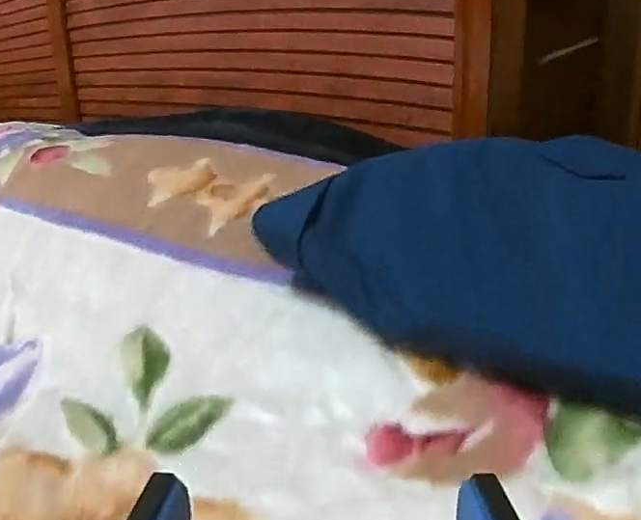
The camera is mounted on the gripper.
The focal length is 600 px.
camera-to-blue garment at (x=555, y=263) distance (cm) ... 29.3
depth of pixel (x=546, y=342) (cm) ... 25.7
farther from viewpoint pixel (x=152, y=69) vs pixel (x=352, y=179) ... pixel (x=152, y=69)
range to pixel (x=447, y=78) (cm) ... 56.0
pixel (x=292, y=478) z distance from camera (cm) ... 26.2
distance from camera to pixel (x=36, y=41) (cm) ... 91.6
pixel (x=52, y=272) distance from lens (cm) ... 43.4
